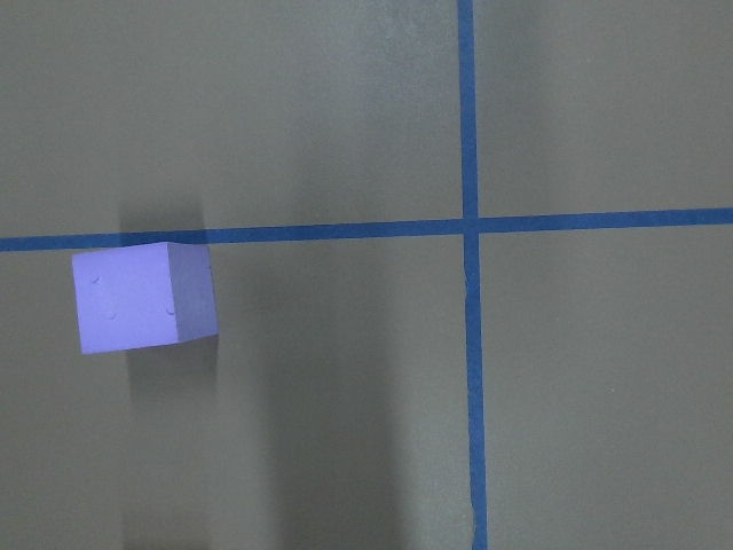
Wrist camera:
the purple block located at <146, 295> real width	82 mm
